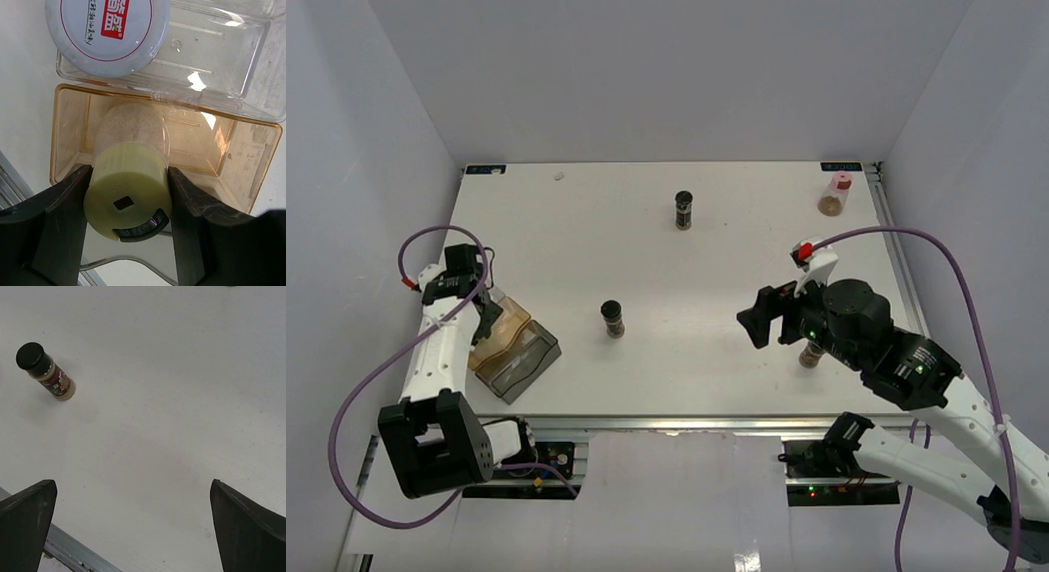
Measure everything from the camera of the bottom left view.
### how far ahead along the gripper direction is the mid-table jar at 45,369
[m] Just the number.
0.258

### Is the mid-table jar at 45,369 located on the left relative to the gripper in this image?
yes

